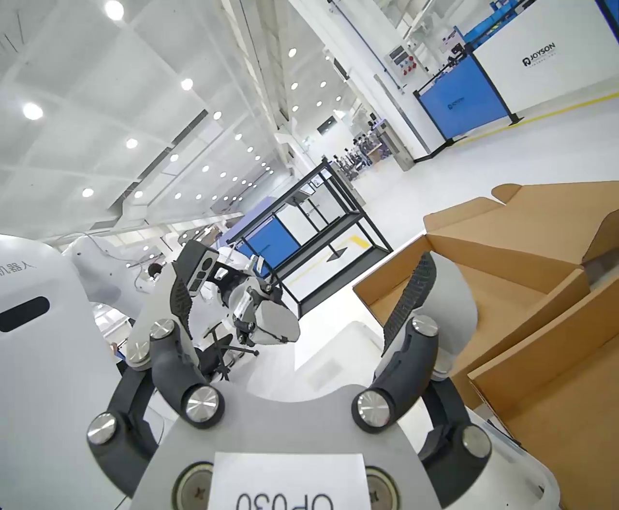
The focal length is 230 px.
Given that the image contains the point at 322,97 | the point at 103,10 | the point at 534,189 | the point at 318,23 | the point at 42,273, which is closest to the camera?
the point at 42,273

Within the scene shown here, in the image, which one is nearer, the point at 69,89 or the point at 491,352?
the point at 491,352

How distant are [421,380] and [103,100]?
453.8 centimetres

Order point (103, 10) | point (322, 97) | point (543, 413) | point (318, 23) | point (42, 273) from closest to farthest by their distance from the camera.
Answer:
1. point (543, 413)
2. point (42, 273)
3. point (103, 10)
4. point (318, 23)
5. point (322, 97)

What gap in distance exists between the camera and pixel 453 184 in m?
2.523

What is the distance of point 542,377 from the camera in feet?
0.733

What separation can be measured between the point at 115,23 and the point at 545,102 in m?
5.094

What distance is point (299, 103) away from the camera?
5.253 m

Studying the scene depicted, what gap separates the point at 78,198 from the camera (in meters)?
3.728

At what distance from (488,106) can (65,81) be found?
527.2cm

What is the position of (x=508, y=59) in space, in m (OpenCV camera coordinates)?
(2.312, -2.148, 2.325)

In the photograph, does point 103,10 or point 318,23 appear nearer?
point 103,10

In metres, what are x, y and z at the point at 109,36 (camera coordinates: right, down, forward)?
(-2.296, -2.605, 2.562)

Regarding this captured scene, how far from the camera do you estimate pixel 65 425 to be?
0.267m

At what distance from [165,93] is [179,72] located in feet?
1.335

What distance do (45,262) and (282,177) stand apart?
5.767 m

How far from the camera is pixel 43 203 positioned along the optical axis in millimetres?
3282

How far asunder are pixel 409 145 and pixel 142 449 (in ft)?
15.637

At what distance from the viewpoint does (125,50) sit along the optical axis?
2.799m

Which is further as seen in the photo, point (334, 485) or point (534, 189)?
point (534, 189)

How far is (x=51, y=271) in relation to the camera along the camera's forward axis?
321mm

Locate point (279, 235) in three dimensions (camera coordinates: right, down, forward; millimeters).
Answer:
(-205, -147, 2226)

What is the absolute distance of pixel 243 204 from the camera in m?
5.840
